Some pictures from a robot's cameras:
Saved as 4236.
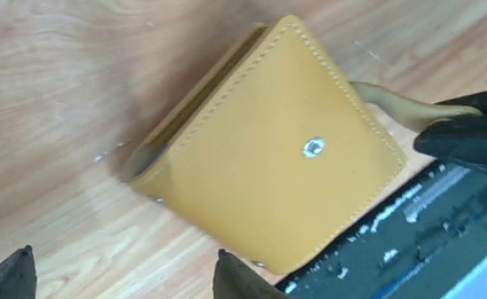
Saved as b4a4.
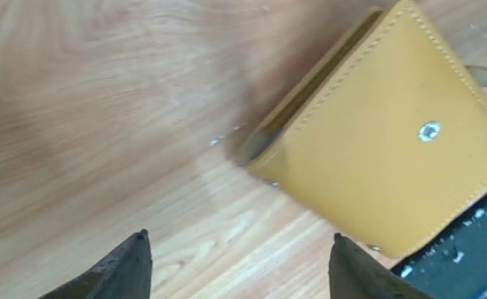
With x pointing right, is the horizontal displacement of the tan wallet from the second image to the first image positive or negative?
Negative
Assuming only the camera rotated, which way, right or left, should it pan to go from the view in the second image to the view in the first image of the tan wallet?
Right
